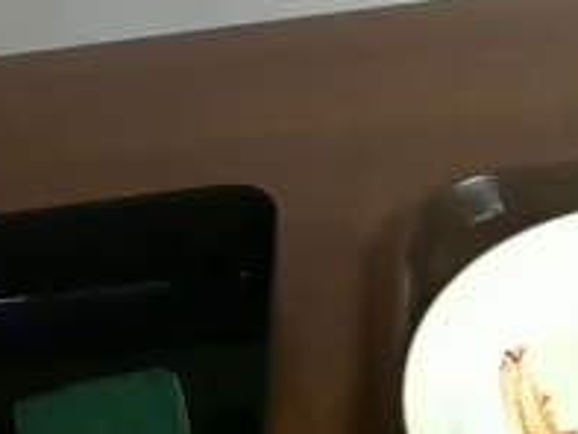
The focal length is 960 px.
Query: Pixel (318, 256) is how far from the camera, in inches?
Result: 16.1 inches from the camera.
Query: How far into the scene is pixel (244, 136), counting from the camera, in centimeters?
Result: Roughly 50.8 centimeters from the viewpoint.
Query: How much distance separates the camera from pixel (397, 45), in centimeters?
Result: 56.7 centimeters.
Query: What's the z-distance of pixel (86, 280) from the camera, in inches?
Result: It's 16.0 inches away.
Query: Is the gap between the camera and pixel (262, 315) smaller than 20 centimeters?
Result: No
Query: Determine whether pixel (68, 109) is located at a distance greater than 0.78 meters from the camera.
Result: No
